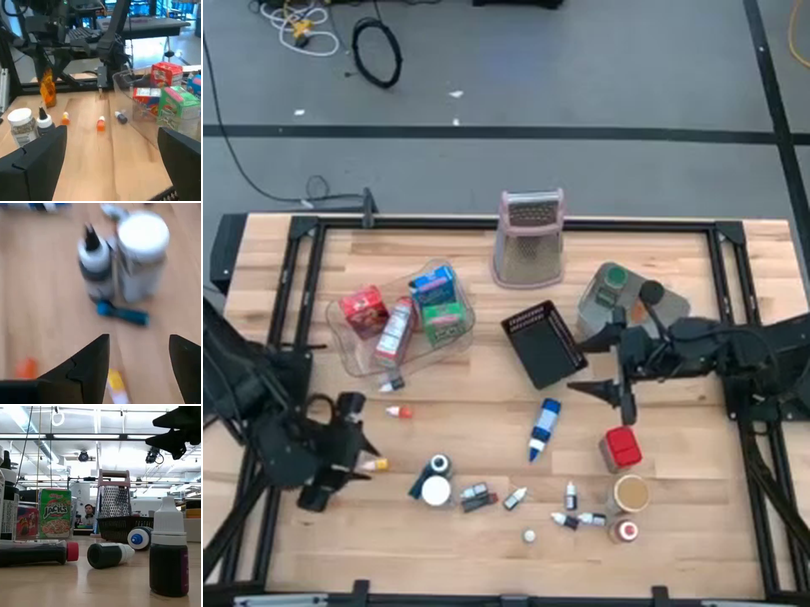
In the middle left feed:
Seen from the gripper's frame, the fingertips reach the white-lidded seasoning jar at pixel [140, 253] by moving 0.005 m right, 0.045 m up and 0.080 m forward.
To aim the arm at the black-tipped white bottle at pixel [93, 259], jog it 0.037 m left and 0.040 m up.
Along the tool axis, the small blue vial at pixel [123, 313] sits beyond the tool tip by 0.129 m.
Centering the tool tip on the small blue vial at pixel [123, 313] calls for a sideways translation of 0.011 m left.
Moving straight along its axis, the tool tip reaches the level of the black-tipped white bottle at pixel [93, 259] after 0.083 m.
